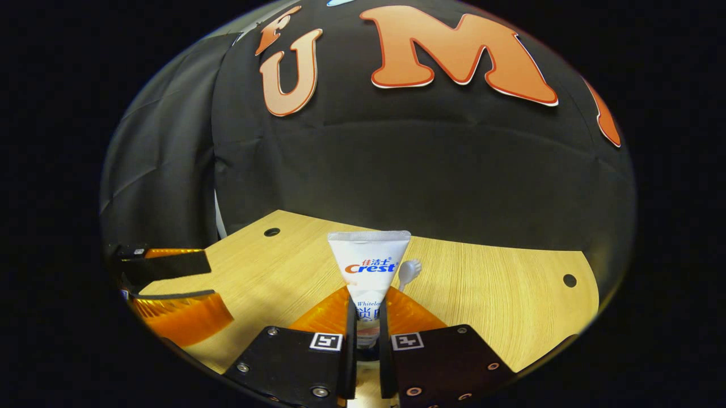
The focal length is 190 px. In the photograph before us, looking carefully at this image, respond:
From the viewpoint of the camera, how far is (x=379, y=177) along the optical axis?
0.41 m

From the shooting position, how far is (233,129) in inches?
19.41

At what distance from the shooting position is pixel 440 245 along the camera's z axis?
0.41 meters

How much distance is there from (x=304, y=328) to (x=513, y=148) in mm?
391

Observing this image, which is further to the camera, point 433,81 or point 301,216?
point 301,216

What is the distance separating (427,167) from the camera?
0.34 m

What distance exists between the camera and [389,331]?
0.07 m

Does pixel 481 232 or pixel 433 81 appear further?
pixel 481 232

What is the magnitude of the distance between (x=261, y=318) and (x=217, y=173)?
63.5cm

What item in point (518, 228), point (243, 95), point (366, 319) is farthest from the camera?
point (243, 95)

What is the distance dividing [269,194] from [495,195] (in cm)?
73.0

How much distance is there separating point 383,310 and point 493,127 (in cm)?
34.2

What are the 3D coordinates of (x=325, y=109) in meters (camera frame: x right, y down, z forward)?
(-0.093, -0.273, 0.372)

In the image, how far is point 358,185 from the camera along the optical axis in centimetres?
45.6

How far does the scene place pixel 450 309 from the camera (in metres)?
0.24

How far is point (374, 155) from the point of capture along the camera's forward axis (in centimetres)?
38.4

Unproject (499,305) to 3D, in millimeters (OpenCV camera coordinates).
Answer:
(244, 197, 212)

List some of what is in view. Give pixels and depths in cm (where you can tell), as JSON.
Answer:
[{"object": "toothbrush", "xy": [408, 272], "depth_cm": 16.3}, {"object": "toothpaste", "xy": [368, 266]}, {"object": "desktop", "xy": [499, 294], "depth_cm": 23.3}]
